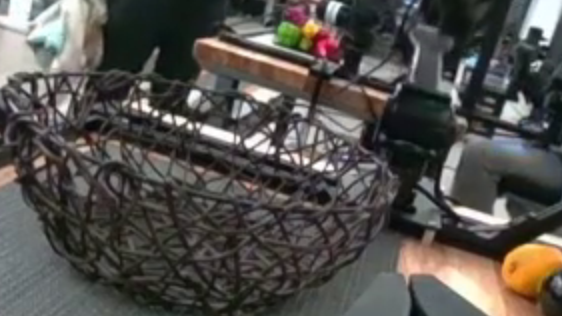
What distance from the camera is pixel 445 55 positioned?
69.3 centimetres

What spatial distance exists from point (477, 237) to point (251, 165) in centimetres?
27.9

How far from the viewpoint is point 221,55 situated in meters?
1.826

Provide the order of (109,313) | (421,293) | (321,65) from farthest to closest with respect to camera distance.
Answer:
(321,65)
(109,313)
(421,293)

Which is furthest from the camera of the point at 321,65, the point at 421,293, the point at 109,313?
the point at 321,65

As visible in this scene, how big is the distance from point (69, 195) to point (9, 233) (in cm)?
10.3

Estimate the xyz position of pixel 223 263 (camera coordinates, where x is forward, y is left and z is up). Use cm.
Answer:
(44.3, 3.8, -7.1)

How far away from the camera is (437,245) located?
2.380 ft

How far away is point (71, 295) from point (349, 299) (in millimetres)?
221

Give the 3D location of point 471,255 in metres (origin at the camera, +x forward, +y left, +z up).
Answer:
(0.724, -0.220, -0.112)

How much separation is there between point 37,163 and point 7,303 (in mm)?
92

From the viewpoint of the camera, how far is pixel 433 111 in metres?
0.711

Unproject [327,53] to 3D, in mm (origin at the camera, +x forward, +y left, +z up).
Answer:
(1914, -141, 306)

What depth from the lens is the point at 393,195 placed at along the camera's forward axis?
0.482m

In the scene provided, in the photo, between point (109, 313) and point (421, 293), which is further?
point (109, 313)

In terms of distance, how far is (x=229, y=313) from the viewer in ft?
1.531

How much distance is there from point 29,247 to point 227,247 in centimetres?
16.1

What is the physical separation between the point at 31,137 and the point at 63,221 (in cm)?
6.0

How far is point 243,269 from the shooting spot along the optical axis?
0.441 metres

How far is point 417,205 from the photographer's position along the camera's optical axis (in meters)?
0.758

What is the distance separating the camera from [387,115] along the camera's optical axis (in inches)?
28.89

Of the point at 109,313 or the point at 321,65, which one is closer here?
the point at 109,313
